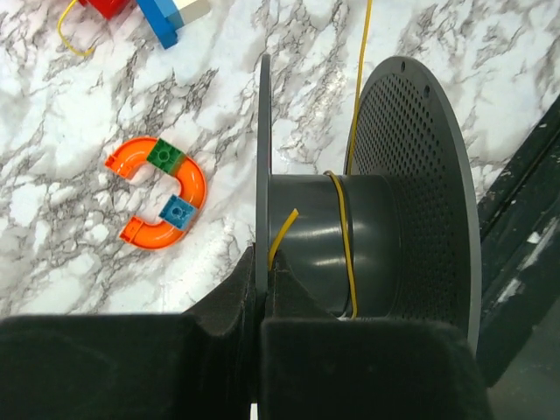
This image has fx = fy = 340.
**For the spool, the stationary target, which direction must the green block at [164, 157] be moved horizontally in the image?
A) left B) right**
B

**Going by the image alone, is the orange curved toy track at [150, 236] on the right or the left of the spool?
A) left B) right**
A

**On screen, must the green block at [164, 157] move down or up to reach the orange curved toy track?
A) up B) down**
B

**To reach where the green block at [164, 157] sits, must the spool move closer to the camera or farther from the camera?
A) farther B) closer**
A

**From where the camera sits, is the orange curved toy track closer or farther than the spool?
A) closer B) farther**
B

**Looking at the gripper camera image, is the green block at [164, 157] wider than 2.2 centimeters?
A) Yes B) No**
A

